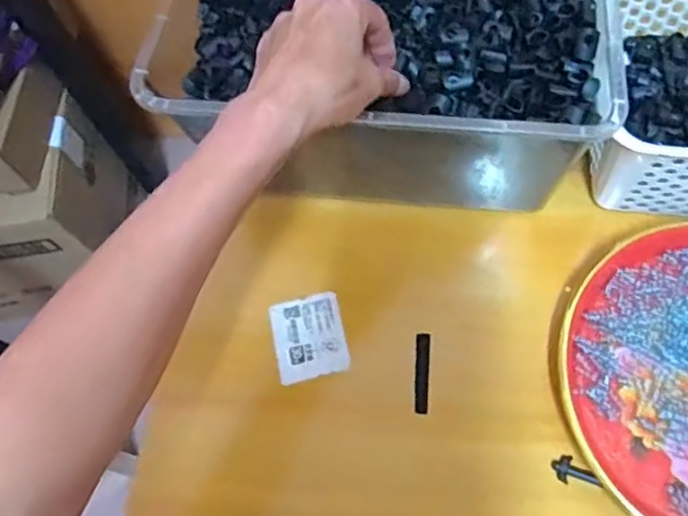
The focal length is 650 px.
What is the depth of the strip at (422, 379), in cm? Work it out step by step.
Edge pixels: (423, 333), (420, 415)
Real size ≈ 5.7 cm
Apparent size = √((423 - 420)² + (415 - 333)²) = 82 px
Depth = focal length · real size / apparent size = 650 · 5.7 / 82 = 45.2 cm
